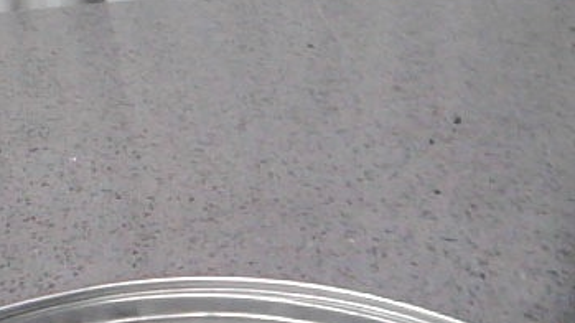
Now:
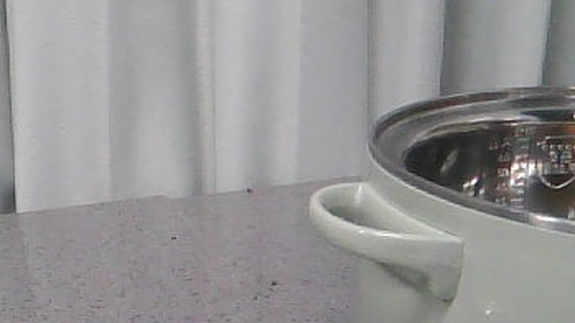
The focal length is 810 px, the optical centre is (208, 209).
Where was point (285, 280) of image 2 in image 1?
[474, 117]
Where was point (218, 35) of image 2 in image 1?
out of view
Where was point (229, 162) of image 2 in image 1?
out of view
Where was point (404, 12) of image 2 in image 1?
out of view
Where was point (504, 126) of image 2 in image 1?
out of view
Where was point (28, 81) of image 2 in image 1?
out of view
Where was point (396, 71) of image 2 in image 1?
out of view
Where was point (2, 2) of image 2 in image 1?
out of view
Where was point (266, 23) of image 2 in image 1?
out of view
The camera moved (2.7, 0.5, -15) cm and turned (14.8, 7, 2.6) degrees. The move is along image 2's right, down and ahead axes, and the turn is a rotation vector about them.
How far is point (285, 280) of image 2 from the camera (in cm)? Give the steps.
Match in image 1: (474, 117)
Lens distortion: small
Without the rotation = (474, 117) rotated by (-14.8, -7, -2.6) degrees = (369, 318)
Shift in x = 369 - 285 = 84 px
Pixels from centre = 369 - 208 = 161 px
Depth = (focal length × move right - pixels from centre × move ahead) / shift = (810 × 2.7 - 161 × (-15)) / 84 = (2187 - (-2415)) / 84 = 4602 / 84 = 54.8 cm
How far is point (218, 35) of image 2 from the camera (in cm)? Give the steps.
Match in image 1: out of view, so can't triangulate
Depth by eye ≈ 70.0 cm
